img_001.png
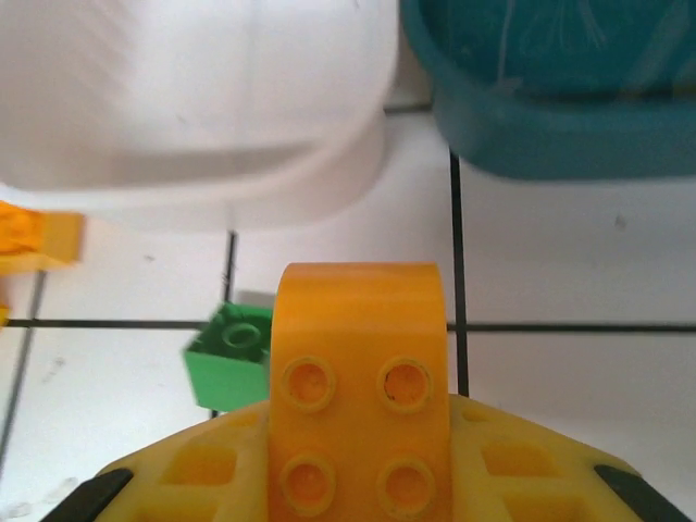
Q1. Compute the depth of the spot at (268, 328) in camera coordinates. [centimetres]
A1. 16.3

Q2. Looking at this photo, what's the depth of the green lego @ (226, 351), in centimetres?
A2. 15.2

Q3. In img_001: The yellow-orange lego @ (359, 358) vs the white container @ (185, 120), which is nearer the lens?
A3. yellow-orange lego

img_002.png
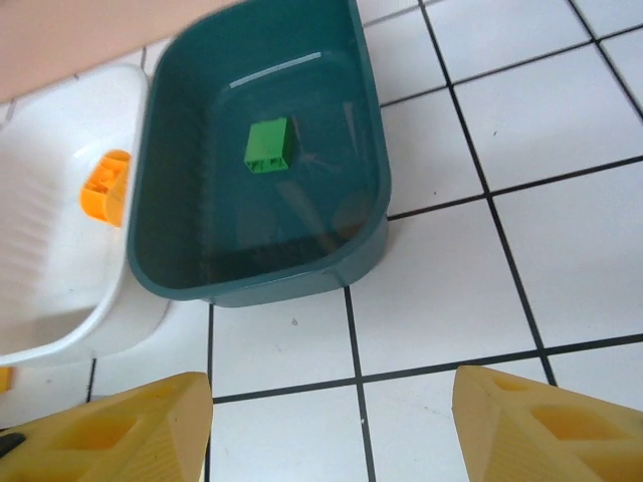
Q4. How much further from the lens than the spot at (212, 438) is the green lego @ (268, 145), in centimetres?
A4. 6.2

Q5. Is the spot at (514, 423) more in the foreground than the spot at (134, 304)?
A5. yes

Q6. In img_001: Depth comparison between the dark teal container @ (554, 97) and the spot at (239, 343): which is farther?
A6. dark teal container @ (554, 97)

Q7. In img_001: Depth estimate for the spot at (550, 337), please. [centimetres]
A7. 16.1

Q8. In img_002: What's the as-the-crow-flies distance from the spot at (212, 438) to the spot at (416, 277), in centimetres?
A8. 16.0

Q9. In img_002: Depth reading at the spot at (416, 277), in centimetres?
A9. 24.5

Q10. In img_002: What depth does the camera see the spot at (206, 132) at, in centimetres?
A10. 34.6

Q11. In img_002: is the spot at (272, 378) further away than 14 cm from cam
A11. yes

